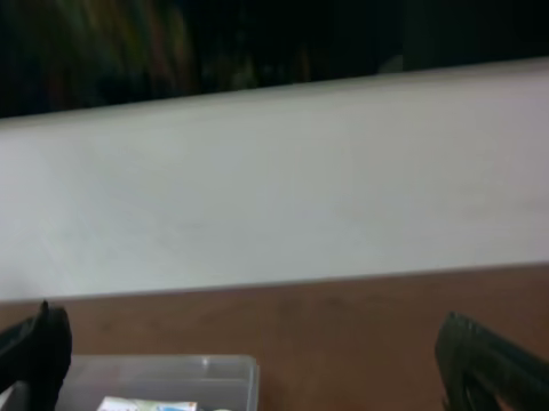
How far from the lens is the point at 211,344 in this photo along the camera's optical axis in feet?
1.971

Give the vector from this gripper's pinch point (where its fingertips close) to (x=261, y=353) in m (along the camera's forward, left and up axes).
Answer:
(0.478, 0.015, -0.194)

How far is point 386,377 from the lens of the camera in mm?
514

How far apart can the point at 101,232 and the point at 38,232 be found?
0.131m

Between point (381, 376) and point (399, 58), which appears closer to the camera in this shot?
point (381, 376)

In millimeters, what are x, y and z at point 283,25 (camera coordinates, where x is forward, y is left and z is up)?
(649, -14, 316)

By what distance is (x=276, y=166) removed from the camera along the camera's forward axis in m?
0.679

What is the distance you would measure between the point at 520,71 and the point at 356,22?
11.23 inches

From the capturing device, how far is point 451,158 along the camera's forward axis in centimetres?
67.9

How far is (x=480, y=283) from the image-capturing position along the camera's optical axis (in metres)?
0.700

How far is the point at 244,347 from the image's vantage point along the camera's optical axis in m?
0.590

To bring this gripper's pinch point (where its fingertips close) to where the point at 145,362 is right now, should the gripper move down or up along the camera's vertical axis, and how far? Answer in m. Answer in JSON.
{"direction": "down", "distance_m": 0.158}

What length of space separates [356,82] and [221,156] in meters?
0.270

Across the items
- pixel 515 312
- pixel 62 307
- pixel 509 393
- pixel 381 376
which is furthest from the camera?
pixel 62 307

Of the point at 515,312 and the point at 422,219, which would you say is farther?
the point at 422,219

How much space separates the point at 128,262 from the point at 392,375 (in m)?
0.525

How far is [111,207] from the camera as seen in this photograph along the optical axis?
70.1 cm

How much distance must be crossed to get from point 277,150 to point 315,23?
0.229 metres

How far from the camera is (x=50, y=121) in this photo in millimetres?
655

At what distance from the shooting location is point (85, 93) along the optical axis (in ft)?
2.235

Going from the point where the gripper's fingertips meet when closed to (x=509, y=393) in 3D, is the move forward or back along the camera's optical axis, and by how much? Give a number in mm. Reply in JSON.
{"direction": "back", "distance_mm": 22}

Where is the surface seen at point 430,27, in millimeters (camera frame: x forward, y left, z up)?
(645, -266, 304)

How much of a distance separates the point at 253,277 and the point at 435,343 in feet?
1.133

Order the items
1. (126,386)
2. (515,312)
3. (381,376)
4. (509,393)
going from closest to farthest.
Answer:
(509,393), (126,386), (381,376), (515,312)

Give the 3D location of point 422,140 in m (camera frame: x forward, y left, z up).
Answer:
(0.668, -0.260, 0.114)

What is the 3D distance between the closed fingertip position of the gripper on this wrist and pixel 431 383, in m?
0.498

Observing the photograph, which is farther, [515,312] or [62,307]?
[62,307]
